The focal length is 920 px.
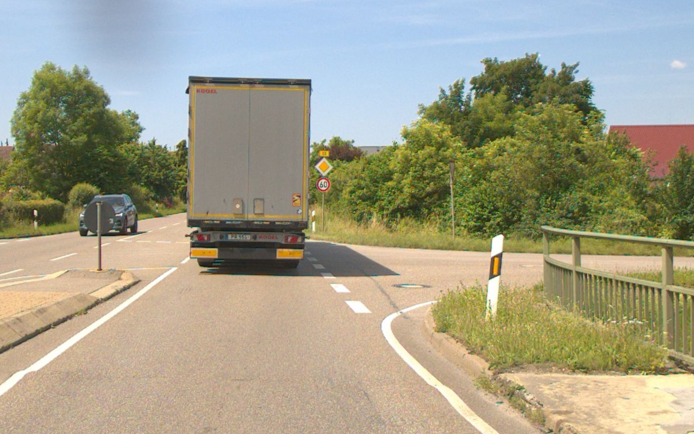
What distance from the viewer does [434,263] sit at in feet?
79.7

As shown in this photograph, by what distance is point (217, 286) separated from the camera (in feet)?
53.9

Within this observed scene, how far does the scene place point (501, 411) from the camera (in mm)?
6829

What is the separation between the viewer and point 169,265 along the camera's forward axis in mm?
21670

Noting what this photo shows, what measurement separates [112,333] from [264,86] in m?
9.12

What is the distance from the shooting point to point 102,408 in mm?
6620

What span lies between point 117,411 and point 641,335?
435 cm

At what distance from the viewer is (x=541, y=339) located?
26.3 ft

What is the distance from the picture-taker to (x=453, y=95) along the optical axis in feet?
261

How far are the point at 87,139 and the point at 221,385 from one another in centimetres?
6290

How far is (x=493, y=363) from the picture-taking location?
26.2 feet

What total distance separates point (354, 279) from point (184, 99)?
4.91 m

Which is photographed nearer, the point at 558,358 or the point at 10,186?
the point at 558,358

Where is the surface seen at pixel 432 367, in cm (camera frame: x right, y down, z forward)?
(80, 133, 872)

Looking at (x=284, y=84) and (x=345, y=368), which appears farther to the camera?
(x=284, y=84)

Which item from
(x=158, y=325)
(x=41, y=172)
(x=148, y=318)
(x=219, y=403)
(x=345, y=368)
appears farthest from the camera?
(x=41, y=172)

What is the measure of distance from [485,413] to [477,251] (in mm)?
23344

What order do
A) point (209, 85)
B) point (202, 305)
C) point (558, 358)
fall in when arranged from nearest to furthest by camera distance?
point (558, 358) < point (202, 305) < point (209, 85)

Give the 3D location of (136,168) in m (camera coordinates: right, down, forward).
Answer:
(-17.61, -3.84, 76.02)

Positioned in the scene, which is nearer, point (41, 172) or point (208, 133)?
point (208, 133)

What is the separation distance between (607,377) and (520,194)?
102 feet

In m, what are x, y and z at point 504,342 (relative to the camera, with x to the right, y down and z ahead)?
(1.37, 1.04, 8.20)

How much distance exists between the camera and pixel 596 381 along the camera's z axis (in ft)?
23.6
